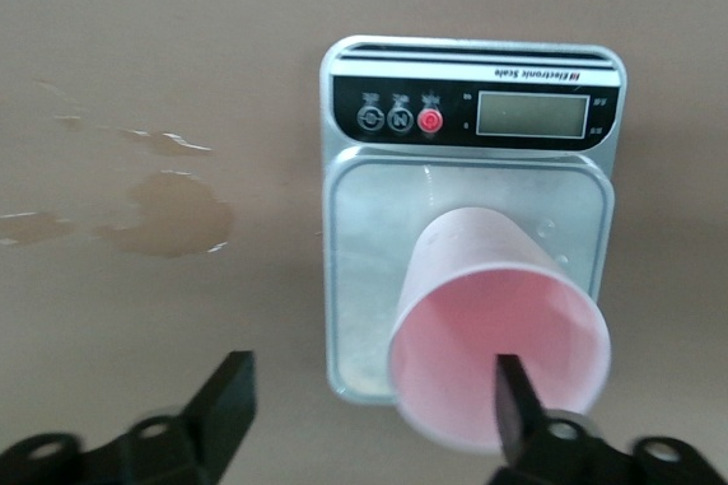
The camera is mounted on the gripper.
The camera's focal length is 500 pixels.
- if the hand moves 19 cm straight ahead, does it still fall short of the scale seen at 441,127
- no
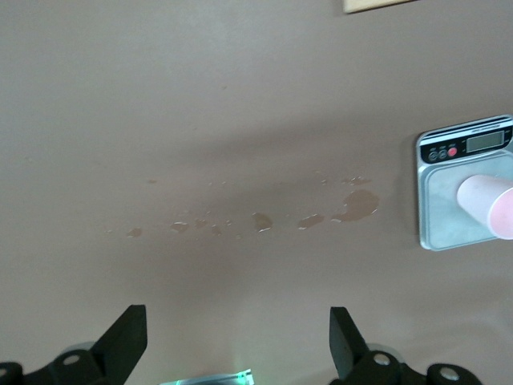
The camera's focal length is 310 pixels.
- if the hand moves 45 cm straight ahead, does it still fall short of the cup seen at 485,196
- no
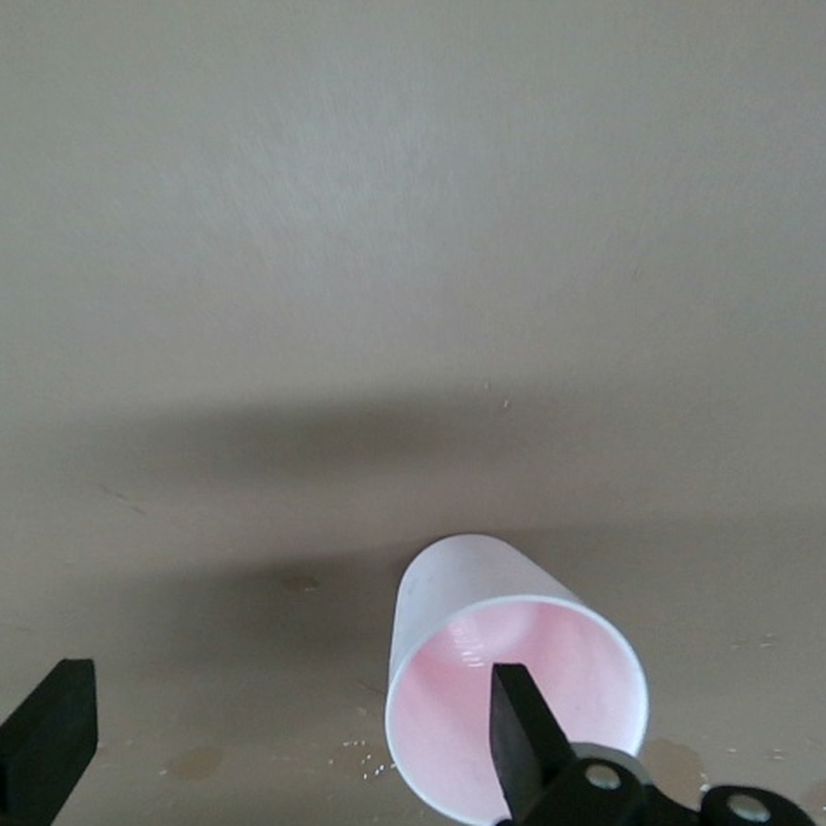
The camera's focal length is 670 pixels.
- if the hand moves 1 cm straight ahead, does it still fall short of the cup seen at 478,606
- yes
